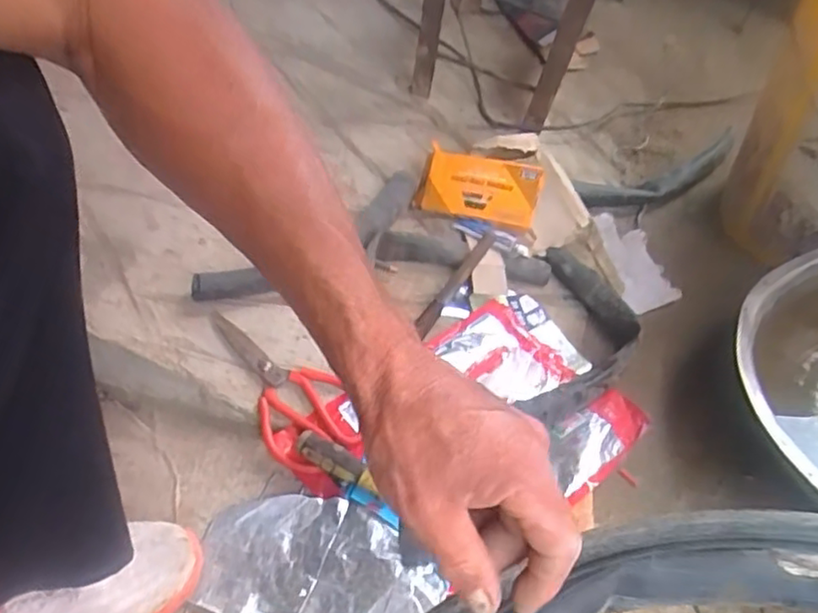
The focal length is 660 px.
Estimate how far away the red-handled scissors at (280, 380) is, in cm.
65.7
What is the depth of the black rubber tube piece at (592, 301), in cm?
77.4
